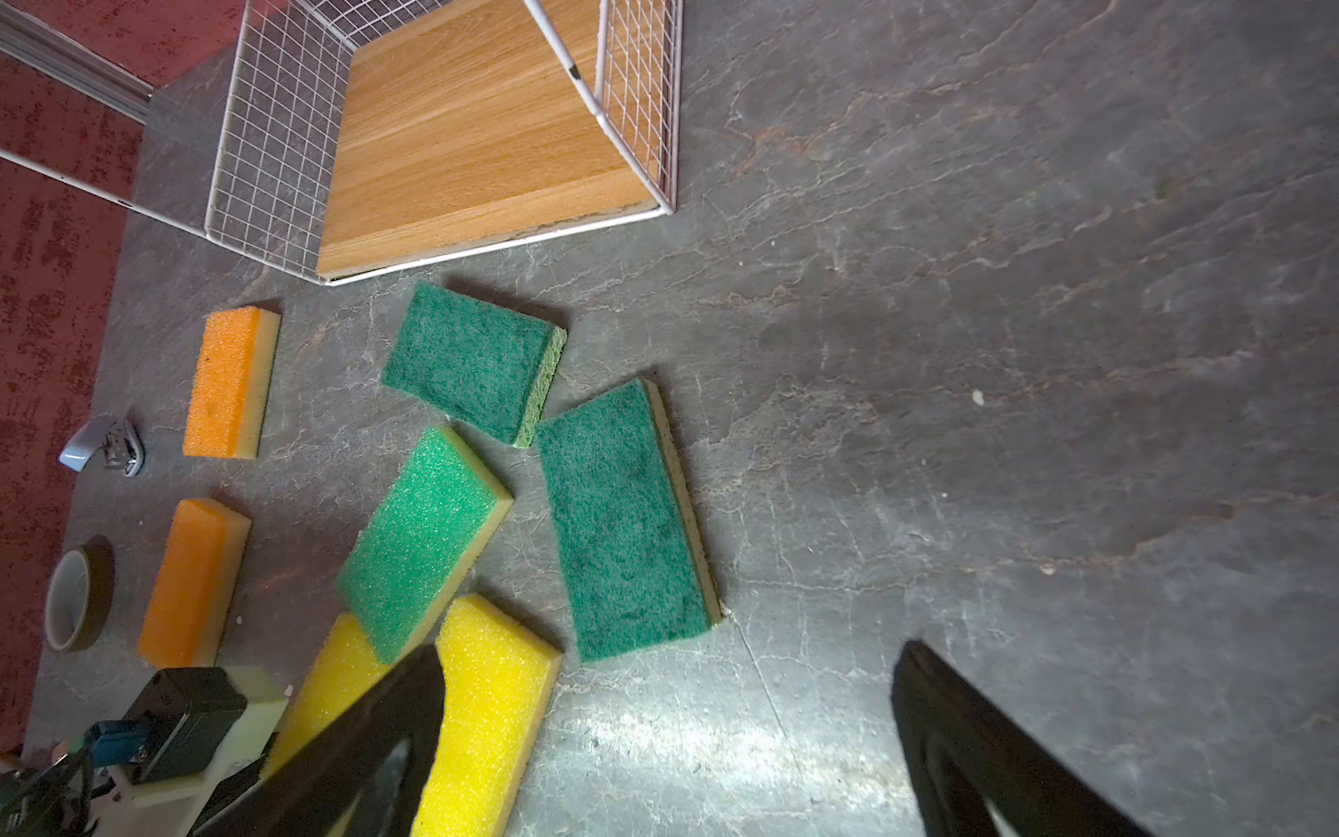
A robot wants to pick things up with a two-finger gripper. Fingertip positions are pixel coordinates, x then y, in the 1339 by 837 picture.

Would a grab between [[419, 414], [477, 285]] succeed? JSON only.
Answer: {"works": true}

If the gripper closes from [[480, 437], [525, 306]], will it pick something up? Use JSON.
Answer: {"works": true}

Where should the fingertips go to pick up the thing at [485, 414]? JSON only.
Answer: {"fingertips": [[439, 419], [485, 290]]}

